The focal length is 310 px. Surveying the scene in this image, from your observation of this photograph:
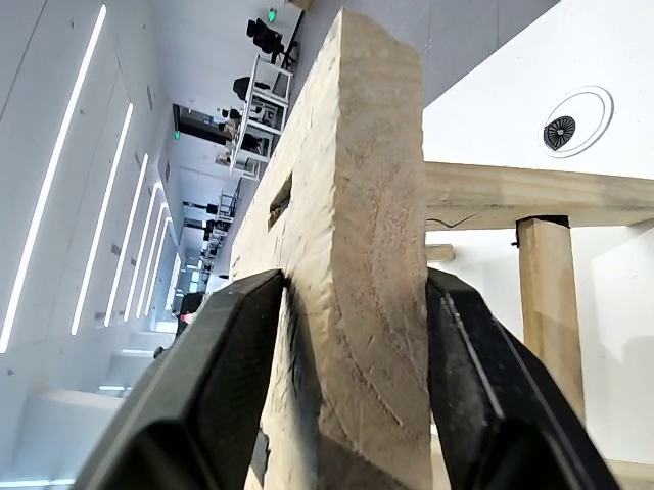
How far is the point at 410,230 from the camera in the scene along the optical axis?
8.2 cm

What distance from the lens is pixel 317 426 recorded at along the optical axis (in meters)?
0.07

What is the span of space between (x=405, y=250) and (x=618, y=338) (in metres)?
0.21

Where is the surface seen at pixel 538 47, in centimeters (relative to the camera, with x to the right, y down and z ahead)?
(19.5, -20.7, 29.9)

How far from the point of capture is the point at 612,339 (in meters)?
0.21

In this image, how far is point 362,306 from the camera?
0.07 meters

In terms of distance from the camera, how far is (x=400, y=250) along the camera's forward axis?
0.262ft

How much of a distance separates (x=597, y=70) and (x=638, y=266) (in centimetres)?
16.4

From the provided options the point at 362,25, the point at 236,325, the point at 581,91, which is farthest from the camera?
the point at 581,91

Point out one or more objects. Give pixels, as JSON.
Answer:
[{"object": "round cable port", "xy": [574, 116]}]

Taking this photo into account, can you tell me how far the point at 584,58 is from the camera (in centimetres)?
25.7

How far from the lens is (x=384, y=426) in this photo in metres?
0.07

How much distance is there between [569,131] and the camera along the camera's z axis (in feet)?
0.85

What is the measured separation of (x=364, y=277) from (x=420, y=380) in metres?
0.03

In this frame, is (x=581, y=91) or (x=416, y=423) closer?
(x=416, y=423)

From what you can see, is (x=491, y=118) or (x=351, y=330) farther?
(x=491, y=118)

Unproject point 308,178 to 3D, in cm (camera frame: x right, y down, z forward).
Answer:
(-0.9, -2.6, 9.6)

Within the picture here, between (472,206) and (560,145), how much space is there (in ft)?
0.69
